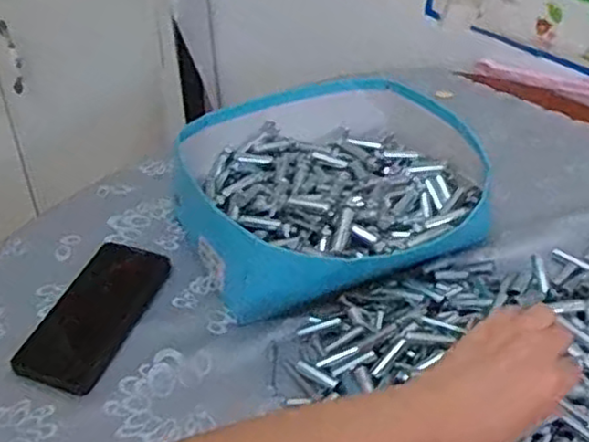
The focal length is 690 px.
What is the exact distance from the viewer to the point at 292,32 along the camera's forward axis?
132.3 centimetres

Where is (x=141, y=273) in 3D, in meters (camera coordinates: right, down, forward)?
(-0.149, 0.051, 0.660)

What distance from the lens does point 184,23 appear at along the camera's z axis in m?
1.38

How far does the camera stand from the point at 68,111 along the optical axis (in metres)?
1.35

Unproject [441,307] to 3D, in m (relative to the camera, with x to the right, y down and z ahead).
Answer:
(0.127, 0.075, 0.606)

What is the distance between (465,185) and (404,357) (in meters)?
0.21

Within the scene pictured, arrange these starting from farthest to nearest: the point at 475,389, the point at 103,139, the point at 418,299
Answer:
the point at 103,139 → the point at 418,299 → the point at 475,389

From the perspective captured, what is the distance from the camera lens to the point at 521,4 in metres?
0.93

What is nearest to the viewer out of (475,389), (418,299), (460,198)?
(475,389)

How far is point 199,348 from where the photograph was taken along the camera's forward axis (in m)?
0.59

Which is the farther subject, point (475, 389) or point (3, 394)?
point (3, 394)

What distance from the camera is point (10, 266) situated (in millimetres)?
666

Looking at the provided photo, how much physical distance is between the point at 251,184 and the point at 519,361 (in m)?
0.32

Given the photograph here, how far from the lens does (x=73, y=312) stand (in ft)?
2.03

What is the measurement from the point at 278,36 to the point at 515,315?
0.97 metres

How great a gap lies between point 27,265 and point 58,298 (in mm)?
62

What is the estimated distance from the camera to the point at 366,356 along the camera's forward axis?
561 mm

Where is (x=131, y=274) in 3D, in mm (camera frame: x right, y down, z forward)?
(-159, 52, 659)

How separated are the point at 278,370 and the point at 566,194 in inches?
15.86

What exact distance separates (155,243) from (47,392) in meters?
0.20

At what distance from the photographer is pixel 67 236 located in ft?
2.29

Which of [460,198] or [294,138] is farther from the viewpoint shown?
[294,138]

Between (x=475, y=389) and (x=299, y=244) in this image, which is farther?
(x=299, y=244)
